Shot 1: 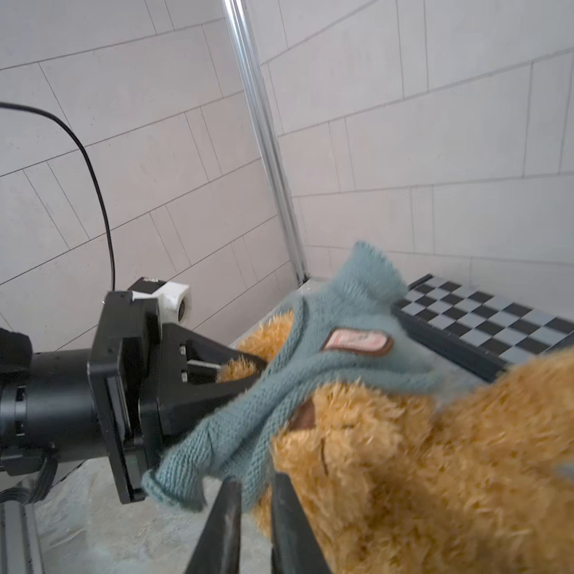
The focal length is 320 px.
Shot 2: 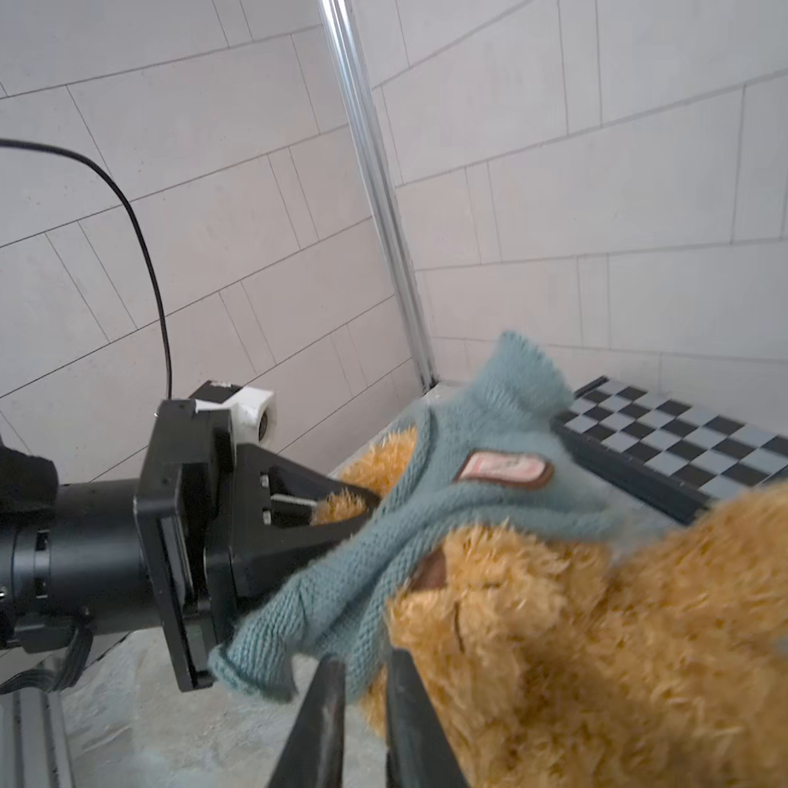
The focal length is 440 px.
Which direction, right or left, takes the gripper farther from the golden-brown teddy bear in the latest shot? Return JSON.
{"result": "left"}
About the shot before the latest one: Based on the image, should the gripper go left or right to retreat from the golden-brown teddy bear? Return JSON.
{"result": "left"}
